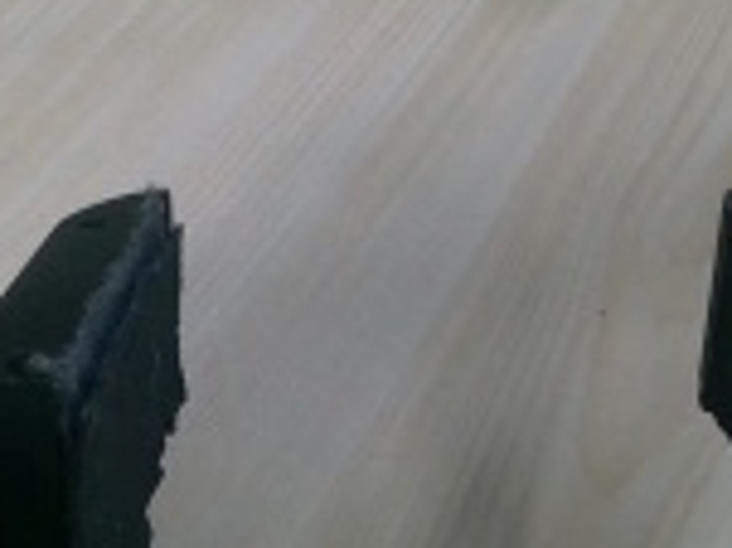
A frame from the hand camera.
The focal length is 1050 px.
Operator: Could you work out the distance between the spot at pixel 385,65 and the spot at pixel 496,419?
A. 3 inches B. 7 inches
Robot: A
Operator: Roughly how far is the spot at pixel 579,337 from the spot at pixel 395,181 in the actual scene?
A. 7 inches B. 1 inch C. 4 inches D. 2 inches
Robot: D
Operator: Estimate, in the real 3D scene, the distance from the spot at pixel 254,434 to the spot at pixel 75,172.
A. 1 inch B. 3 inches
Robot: B
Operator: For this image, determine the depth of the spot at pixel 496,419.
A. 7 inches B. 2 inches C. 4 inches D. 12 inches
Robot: A
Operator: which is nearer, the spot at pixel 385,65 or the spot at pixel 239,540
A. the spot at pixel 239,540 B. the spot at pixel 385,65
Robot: A
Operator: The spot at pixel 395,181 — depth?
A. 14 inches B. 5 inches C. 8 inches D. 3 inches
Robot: C
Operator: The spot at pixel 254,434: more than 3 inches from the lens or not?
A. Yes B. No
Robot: A
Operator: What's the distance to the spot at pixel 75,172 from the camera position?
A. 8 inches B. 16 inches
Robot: A
